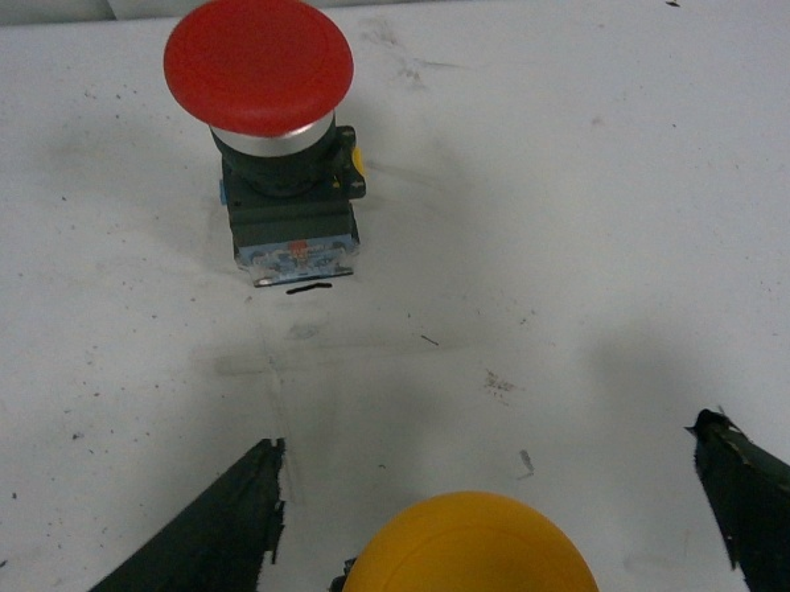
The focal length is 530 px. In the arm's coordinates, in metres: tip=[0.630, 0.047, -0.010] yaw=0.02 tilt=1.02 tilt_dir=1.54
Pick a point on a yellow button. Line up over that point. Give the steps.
Yellow button: at (469, 570)
Where the gripper would land: (435, 494)
Error right in the image ≈ -0.003 m
Error up in the image ≈ -0.024 m
Image right, in the arm's axes = (cos(yaw), sin(yaw)) = (cos(0.02), sin(0.02)) = (1.000, 0.020)
Image up, in the arm's axes = (-sin(yaw), cos(yaw)) = (-0.020, 1.000)
Move = error right × image right + error up × image up = -0.003 × (1.000, 0.020) + (-0.024) × (-0.020, 1.000) = (-0.003, -0.024) m
New position = tip + move = (0.630, 0.047) + (-0.003, -0.024) = (0.627, 0.023) m
Length of the move = √((-0.003)² + (-0.024)²) = 0.024 m
Lined up to begin with (within 0.02 m)? 0.024 ≥ 0.02, so no
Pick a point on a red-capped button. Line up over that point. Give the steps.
Red-capped button: at (260, 68)
Where the gripper would land: (435, 494)
Error right in the image ≈ -0.046 m
Error up in the image ≈ 0.071 m
Image right, in the arm's axes = (cos(yaw), sin(yaw)) = (cos(0.02), sin(0.02)) = (1.000, 0.020)
Image up, in the arm's axes = (-sin(yaw), cos(yaw)) = (-0.020, 1.000)
Move = error right × image right + error up × image up = -0.046 × (1.000, 0.020) + 0.071 × (-0.020, 1.000) = (-0.047, 0.070) m
New position = tip + move = (0.630, 0.047) + (-0.047, 0.070) = (0.583, 0.117) m
Length of the move = √((-0.047)² + 0.070²) = 0.084 m
Lined up to begin with (within 0.02 m)? 0.084 ≥ 0.02, so no
